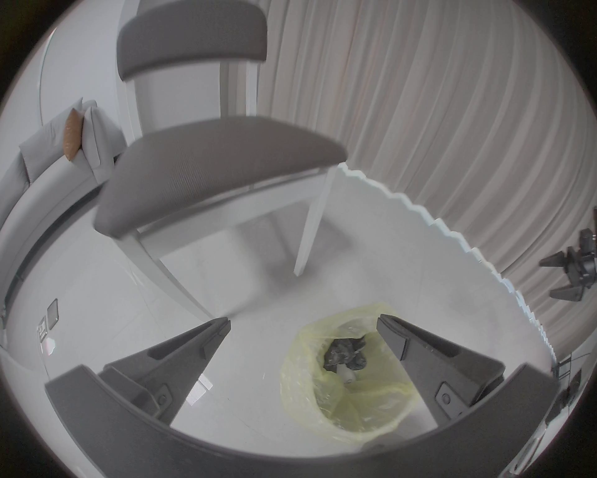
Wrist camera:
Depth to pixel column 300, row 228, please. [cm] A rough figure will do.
76cm
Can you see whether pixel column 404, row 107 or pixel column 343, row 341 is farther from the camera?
pixel column 404, row 107
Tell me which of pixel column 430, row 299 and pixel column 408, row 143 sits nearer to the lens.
pixel column 430, row 299
